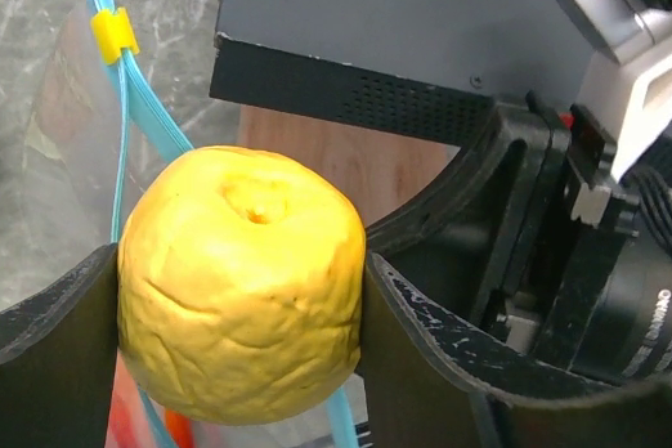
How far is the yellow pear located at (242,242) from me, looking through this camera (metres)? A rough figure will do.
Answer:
The camera is 0.12 metres from the yellow pear located at (242,242).
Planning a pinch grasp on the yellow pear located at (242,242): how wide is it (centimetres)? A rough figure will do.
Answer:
Probably around 5 centimetres.
